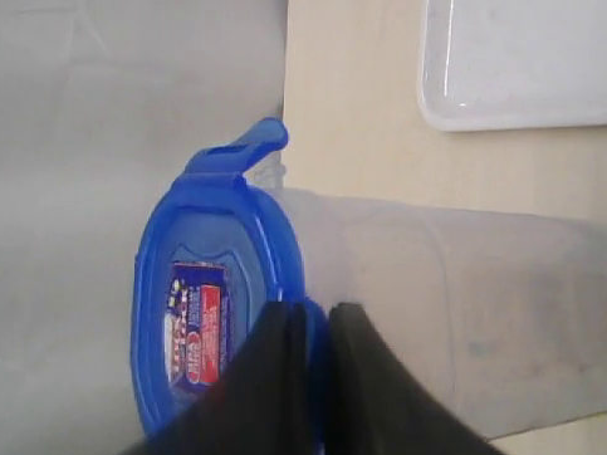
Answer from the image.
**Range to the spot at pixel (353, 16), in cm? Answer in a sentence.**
Seen from the camera, the spot at pixel (353, 16) lies at a depth of 46.5 centimeters.

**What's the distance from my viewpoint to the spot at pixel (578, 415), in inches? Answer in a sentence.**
From the viewpoint of this photo, the spot at pixel (578, 415) is 7.8 inches away.

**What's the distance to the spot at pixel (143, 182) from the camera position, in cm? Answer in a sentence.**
In camera coordinates, the spot at pixel (143, 182) has a depth of 52.1 centimeters.

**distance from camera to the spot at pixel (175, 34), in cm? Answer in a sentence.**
Seen from the camera, the spot at pixel (175, 34) lies at a depth of 52.4 centimeters.

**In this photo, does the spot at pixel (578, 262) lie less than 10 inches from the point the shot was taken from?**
Yes.

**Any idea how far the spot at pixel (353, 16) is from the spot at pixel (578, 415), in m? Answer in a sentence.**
The actual distance between the spot at pixel (353, 16) and the spot at pixel (578, 415) is close to 0.349 meters.

